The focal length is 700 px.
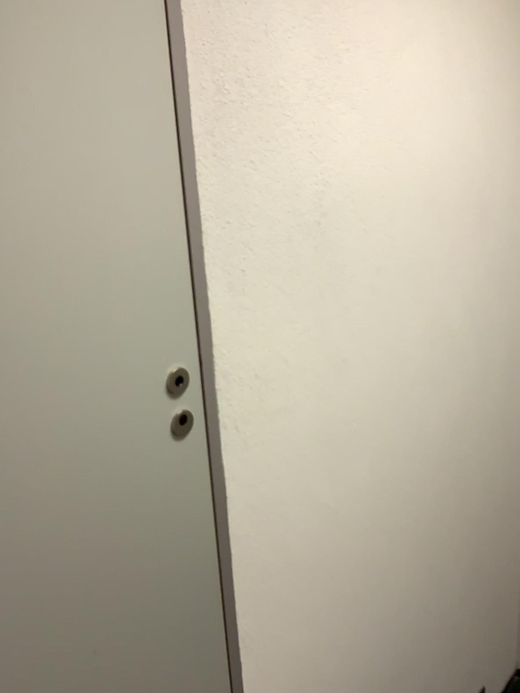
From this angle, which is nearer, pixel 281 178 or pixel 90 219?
pixel 90 219

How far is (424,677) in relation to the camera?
2343 millimetres

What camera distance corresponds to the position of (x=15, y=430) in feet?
3.45

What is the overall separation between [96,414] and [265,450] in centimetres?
47

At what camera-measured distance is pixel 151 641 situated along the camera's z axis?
1.33m

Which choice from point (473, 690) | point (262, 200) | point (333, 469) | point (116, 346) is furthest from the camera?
point (473, 690)

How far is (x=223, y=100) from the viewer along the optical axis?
1259 millimetres

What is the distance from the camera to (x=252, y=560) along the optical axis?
1.54 m

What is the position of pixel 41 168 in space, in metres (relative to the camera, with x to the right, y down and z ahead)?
(-0.32, -0.26, 1.02)

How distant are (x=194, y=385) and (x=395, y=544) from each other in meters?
1.01

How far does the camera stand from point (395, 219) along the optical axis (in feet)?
5.74

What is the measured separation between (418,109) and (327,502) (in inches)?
39.7

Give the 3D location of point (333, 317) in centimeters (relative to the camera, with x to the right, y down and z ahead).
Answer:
(17, -7, 162)

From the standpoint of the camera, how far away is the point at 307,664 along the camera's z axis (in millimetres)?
1772

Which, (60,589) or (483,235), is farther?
(483,235)

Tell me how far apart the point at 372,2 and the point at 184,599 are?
1331 mm

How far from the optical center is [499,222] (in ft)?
7.31

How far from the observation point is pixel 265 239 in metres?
1.40

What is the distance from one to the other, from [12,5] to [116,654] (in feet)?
3.52

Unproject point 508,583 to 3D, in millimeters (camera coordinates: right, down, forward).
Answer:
(1031, 982, 2871)

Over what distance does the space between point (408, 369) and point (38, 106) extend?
4.08ft

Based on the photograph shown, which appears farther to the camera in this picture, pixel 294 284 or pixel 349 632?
pixel 349 632

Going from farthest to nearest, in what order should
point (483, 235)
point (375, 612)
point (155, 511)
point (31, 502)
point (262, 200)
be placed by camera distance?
point (483, 235)
point (375, 612)
point (262, 200)
point (155, 511)
point (31, 502)
